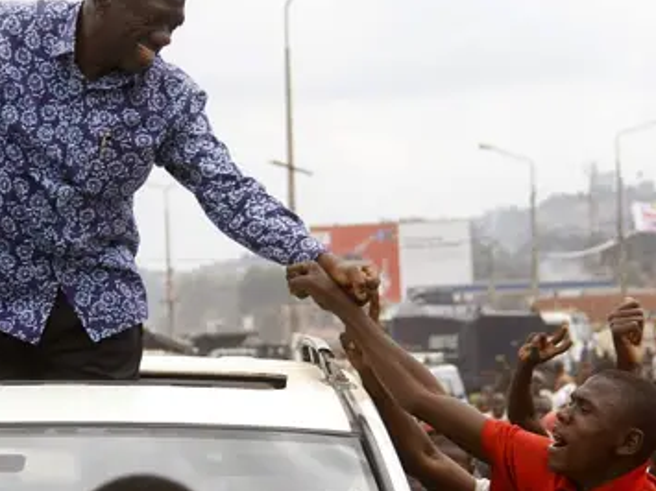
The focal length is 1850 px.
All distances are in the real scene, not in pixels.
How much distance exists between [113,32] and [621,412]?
146cm

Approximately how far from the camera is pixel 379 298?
456cm

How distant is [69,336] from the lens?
14.5 ft

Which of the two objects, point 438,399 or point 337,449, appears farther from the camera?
point 438,399

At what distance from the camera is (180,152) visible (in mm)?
4526

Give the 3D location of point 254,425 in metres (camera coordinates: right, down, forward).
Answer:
(-0.13, 0.32, 3.28)

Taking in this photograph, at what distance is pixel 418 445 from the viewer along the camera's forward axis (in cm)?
470

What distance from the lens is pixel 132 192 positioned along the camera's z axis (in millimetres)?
4478

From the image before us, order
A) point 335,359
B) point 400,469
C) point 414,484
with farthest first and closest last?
point 414,484 → point 335,359 → point 400,469

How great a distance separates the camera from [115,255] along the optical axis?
4.46 metres

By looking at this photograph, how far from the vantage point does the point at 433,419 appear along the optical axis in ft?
14.9

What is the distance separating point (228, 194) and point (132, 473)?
1500 mm

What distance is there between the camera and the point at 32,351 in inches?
174

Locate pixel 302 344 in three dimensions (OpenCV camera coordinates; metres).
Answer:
(-0.06, 0.23, 4.34)

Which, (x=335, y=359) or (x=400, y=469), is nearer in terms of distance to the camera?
(x=400, y=469)

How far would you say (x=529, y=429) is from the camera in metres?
5.66

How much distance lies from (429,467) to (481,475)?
3.53m

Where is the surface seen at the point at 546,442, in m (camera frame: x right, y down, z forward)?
(0.52, 0.47, 4.39)

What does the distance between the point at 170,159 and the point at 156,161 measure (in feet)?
0.14

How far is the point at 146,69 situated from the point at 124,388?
44.8 inches

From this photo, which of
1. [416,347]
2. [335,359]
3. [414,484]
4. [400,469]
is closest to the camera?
[400,469]

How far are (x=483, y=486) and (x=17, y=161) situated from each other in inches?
55.9
